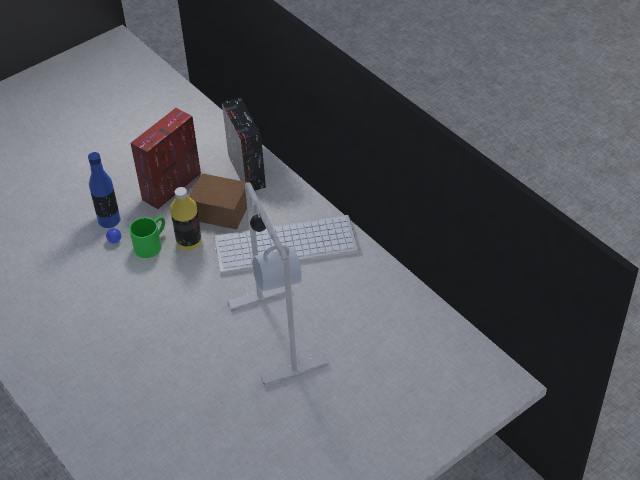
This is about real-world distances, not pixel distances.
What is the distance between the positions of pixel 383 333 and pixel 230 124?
0.713 meters

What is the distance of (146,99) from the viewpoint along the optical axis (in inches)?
131.00

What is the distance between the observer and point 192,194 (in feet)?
9.650

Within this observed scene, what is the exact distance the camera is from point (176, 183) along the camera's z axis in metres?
3.029

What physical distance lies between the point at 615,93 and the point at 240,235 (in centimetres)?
213.9

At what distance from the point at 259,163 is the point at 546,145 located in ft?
5.370

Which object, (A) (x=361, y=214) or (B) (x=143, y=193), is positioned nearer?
(B) (x=143, y=193)

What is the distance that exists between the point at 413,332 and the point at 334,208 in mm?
463

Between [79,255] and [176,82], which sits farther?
[176,82]

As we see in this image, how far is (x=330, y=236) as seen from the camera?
290.4 cm

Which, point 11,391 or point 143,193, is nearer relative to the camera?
point 11,391

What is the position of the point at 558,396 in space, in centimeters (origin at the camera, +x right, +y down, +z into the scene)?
(63.5, 41.7, 299.4)

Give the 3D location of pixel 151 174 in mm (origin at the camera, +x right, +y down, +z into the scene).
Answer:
(-437, -170, 2919)

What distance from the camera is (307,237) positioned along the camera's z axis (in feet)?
9.542

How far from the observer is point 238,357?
2.669 meters

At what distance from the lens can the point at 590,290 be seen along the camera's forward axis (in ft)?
8.681

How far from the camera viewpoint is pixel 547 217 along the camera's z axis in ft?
8.666
